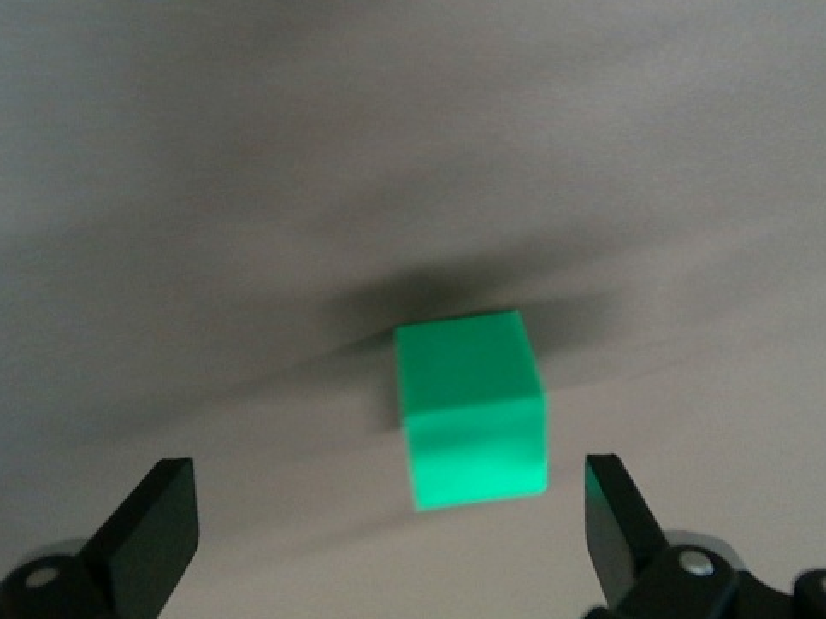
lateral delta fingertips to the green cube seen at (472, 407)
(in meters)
0.02 to the right
